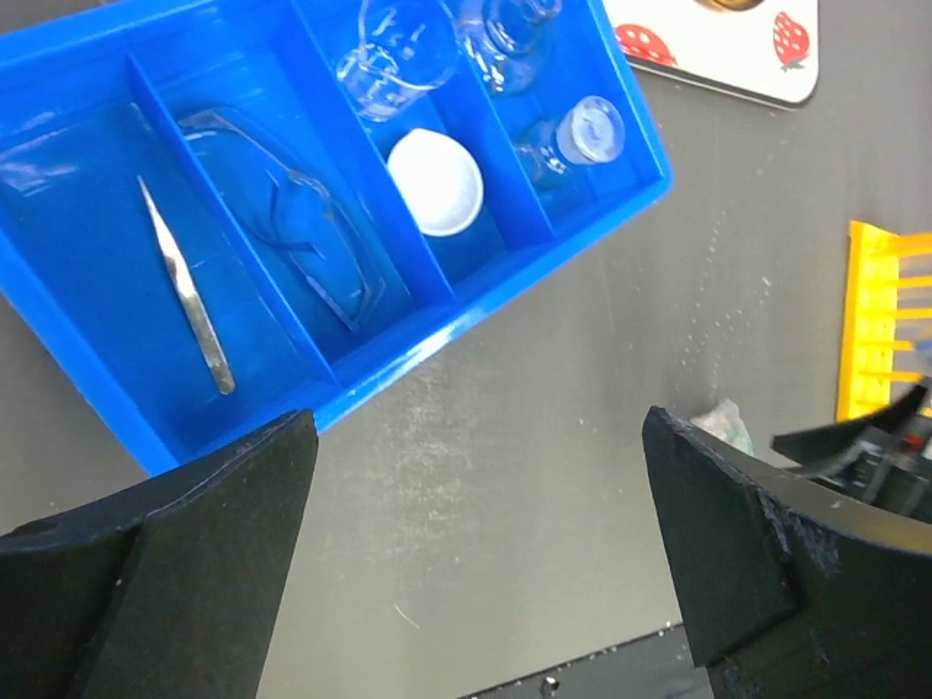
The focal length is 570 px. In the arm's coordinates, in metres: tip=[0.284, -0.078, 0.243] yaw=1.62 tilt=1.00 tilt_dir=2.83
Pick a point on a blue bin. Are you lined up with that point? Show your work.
Blue bin: at (98, 83)
Spot straight below the gripper: (340, 399)
Error right in the picture ~ -0.106 m
Error up in the picture ~ 0.148 m
Picture right, in the arm's axes = (cos(yaw), sin(yaw)) = (cos(1.62), sin(1.62)) = (-0.049, 0.999)
Picture up, in the arm's axes = (-sin(yaw), cos(yaw)) = (-0.999, -0.049)
Move = error right * picture right + error up * picture up = -0.106 * (-0.049, 0.999) + 0.148 * (-0.999, -0.049) = (-0.143, -0.113) m
Goal = tip + move = (0.284, -0.078) + (-0.143, -0.113) = (0.141, -0.191) m
Length of the move = sqrt((-0.143)**2 + (-0.113)**2) = 0.182 m
Lined up (within 0.02 m)? 0.182 >= 0.02, so no
